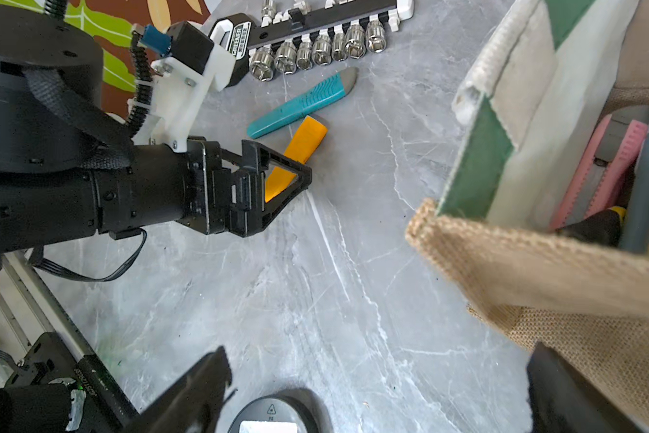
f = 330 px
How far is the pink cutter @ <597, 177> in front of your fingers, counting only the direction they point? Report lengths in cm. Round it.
18 centimetres
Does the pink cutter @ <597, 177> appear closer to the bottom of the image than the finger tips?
no
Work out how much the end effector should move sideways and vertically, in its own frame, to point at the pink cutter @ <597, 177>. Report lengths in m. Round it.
0.18 metres to the right, 0.03 metres down
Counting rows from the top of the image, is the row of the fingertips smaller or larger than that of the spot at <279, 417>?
smaller
